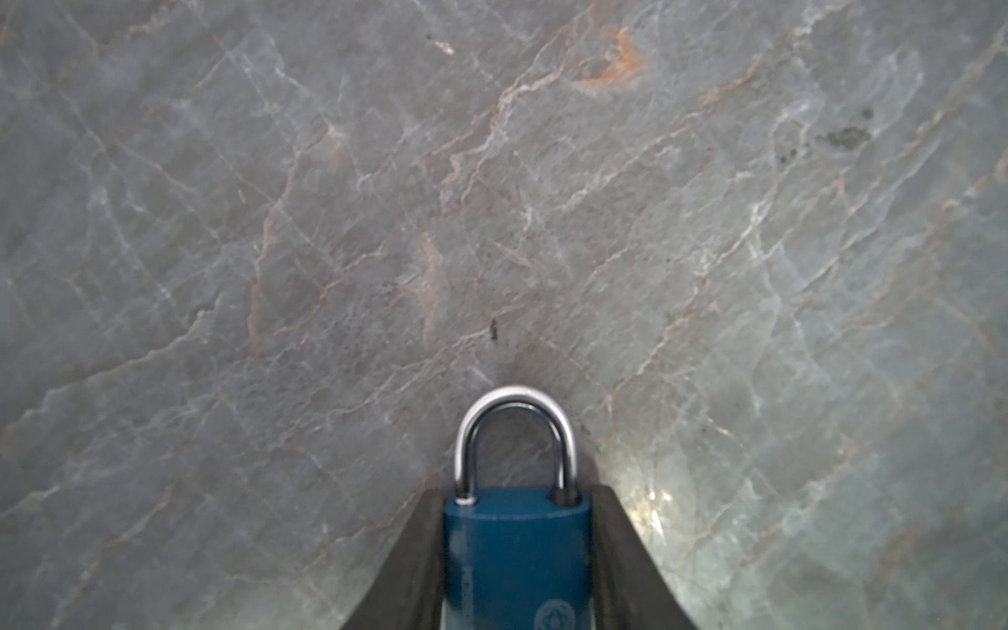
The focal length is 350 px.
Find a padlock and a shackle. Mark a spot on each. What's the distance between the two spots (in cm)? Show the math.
Padlock: at (516, 532), depth ≈ 7.8 cm
Shackle: at (516, 397), depth ≈ 9.2 cm
Difference across the image ≈ 2.5 cm
Depth difference = 9.2 − 7.8 = 1.4 cm
Total distance = √(difference across the image² + depth difference²) = √(2.5² + 1.4²) = 2.9 cm
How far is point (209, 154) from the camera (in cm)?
9.9
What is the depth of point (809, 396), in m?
0.096
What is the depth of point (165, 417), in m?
0.100
